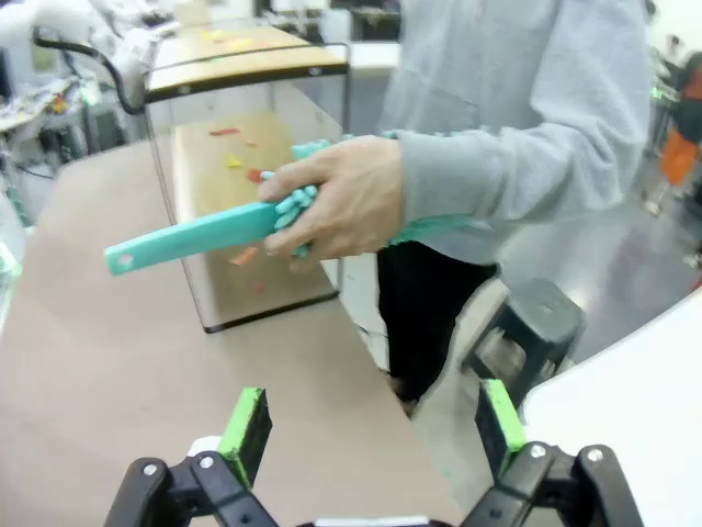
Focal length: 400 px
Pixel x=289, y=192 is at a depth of 32.0 centimetres.
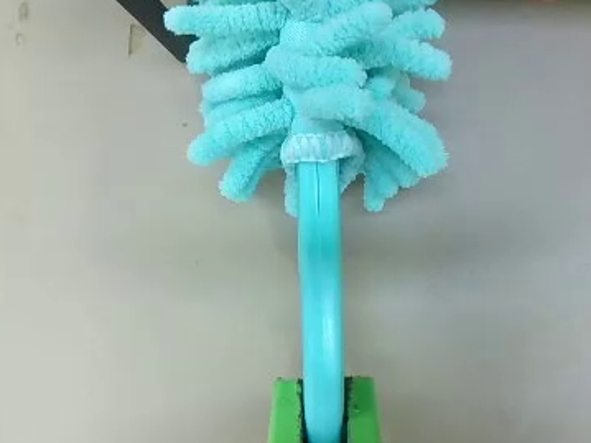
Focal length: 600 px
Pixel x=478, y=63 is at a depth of 20.2 centimetres.
